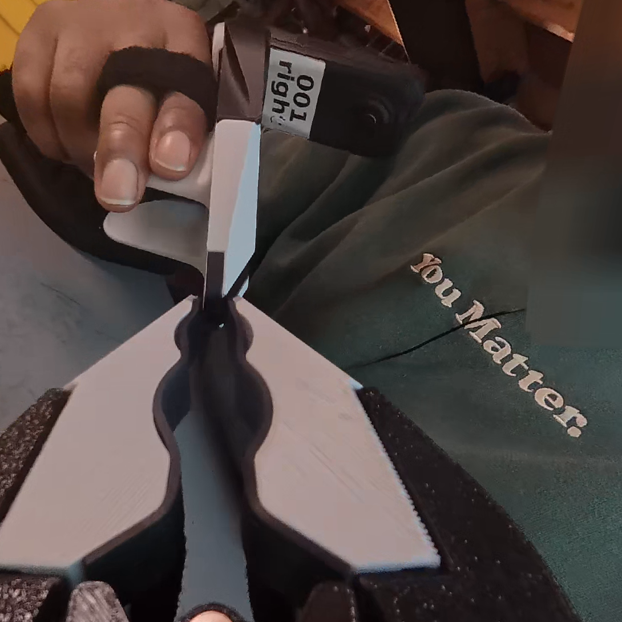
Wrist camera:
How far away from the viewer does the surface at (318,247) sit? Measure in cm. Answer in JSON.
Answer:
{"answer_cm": 38.3}
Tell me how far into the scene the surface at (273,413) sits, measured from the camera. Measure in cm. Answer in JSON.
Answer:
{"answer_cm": 8.9}
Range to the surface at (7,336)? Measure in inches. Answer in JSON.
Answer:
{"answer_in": 7.5}
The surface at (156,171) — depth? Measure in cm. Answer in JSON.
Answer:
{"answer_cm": 15.2}
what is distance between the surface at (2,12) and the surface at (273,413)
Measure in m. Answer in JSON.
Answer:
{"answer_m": 0.407}
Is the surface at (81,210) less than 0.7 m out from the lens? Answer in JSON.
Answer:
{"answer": true}
